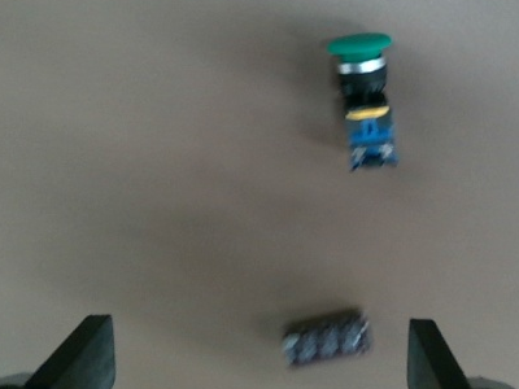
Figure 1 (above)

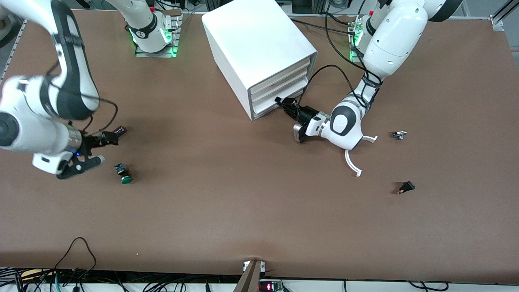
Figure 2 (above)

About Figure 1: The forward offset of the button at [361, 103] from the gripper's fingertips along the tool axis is 145 millimetres.
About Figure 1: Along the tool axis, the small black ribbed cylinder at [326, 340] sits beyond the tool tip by 194 millimetres.
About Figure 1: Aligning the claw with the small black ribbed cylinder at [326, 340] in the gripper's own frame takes 33 millimetres to the right and 105 millimetres down.
